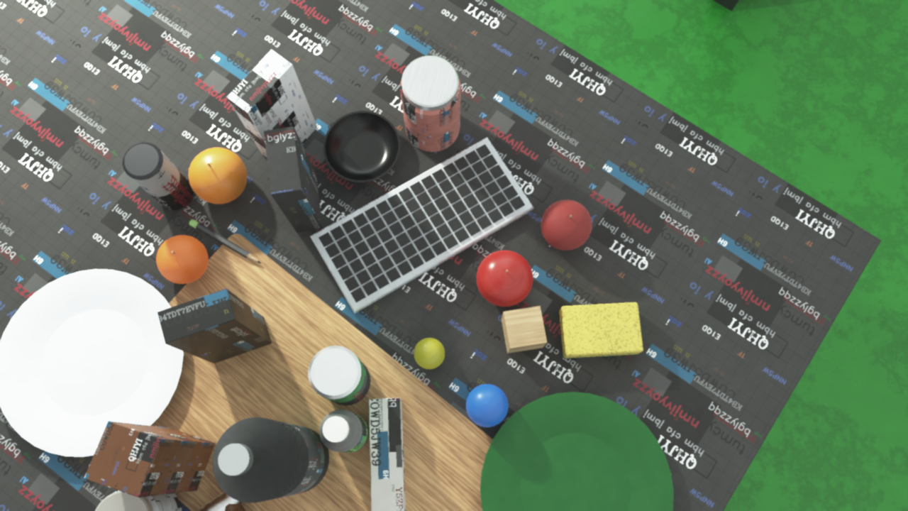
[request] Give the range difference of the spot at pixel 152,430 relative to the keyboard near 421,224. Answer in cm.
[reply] -19.1 cm
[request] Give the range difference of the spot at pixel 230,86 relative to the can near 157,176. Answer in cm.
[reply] 16.9 cm
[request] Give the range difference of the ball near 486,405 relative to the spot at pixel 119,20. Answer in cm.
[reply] -20.9 cm
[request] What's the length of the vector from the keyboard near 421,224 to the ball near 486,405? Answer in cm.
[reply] 27.8 cm
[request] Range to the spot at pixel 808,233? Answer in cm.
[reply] 111.9 cm
